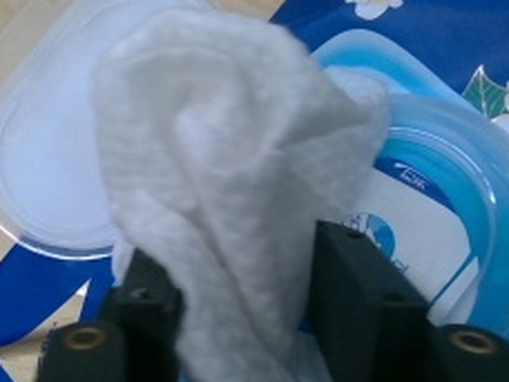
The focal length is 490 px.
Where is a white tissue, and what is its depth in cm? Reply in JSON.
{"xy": [237, 144], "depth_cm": 9.0}
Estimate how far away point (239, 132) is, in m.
0.090
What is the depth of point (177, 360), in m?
0.079
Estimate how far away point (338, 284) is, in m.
0.083
